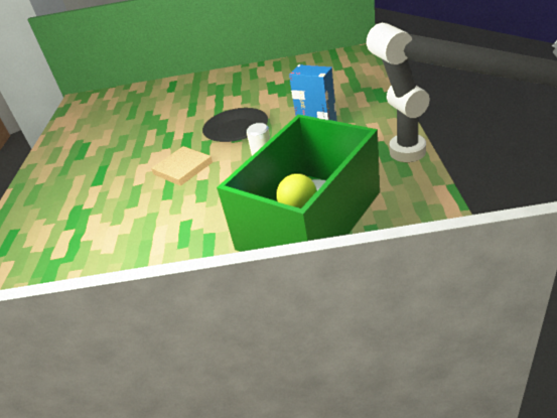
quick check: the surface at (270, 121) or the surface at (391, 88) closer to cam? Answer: the surface at (391, 88)
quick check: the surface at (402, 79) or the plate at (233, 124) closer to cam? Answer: the surface at (402, 79)
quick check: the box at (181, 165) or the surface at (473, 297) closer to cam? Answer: the surface at (473, 297)
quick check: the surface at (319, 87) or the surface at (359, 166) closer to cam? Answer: the surface at (359, 166)
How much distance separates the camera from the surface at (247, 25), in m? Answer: 1.78 meters
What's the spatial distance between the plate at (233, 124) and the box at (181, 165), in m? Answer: 0.25 meters
